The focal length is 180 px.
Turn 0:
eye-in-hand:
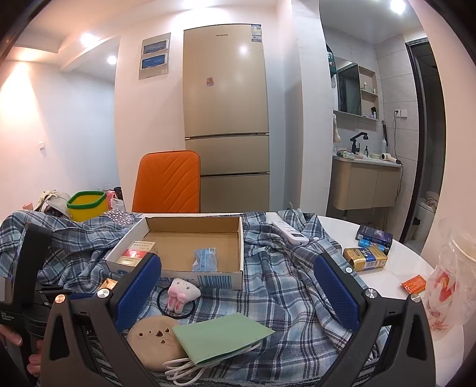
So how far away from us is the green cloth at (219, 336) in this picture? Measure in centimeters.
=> 15.2 centimeters
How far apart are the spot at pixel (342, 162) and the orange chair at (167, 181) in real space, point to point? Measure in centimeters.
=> 118.4 centimeters
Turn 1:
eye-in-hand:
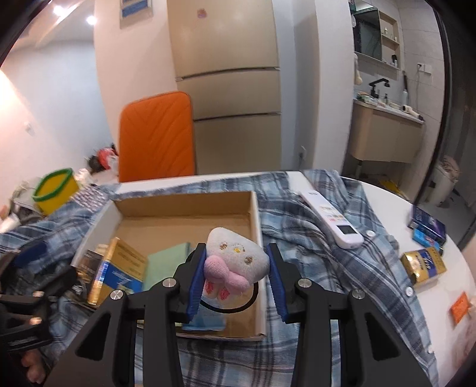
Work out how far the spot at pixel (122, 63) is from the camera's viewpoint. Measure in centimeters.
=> 95.4 centimeters
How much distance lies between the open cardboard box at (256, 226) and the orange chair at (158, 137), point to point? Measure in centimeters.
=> 46.7 centimeters
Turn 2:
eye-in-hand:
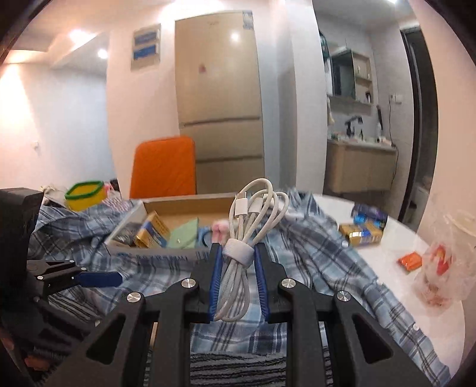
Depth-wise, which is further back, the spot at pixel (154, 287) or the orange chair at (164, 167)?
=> the orange chair at (164, 167)
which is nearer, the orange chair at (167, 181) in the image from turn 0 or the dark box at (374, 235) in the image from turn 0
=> the dark box
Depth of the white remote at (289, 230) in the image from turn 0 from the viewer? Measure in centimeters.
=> 36.4 centimeters
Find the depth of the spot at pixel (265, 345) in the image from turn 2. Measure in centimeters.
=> 14.1 centimeters
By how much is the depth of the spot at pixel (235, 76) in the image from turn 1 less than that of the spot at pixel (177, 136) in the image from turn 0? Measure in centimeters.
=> 77.9 centimeters
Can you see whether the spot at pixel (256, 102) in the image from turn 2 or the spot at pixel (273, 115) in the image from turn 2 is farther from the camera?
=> the spot at pixel (273, 115) in the image from turn 2
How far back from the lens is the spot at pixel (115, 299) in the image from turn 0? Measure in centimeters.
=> 5.7 centimeters
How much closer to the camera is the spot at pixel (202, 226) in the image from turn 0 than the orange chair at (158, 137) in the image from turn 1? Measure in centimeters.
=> 9.2 centimeters
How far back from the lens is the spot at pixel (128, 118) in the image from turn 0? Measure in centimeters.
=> 142.6 centimeters
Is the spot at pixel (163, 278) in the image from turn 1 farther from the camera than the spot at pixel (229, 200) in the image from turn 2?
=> no
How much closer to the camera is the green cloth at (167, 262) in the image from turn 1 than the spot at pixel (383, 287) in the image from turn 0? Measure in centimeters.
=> 2.8 centimeters
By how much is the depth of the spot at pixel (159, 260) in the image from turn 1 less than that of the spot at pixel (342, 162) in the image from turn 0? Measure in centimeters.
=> 99.6 centimeters
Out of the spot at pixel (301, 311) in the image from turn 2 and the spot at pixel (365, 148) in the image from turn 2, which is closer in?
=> the spot at pixel (301, 311) in the image from turn 2
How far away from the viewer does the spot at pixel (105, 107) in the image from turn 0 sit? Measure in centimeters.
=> 237.8 centimeters
